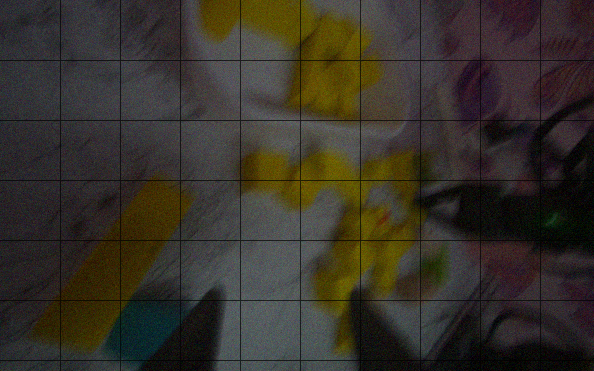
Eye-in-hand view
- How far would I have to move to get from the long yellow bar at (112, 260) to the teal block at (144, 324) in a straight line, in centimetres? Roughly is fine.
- Approx. 4 centimeters
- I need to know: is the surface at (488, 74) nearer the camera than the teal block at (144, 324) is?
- No
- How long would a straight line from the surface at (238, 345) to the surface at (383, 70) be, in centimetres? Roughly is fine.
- Approx. 32 centimeters
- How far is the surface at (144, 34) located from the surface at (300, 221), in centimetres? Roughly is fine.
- Approx. 20 centimeters
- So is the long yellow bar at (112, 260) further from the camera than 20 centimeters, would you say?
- No
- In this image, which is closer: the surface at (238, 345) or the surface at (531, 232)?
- The surface at (238, 345)
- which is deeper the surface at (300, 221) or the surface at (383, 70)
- The surface at (383, 70)
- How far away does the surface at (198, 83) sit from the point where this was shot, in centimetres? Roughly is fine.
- Approx. 14 centimeters
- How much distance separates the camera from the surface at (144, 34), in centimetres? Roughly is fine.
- Approx. 16 centimeters
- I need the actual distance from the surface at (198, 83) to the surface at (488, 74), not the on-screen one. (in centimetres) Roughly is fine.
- Approx. 75 centimeters
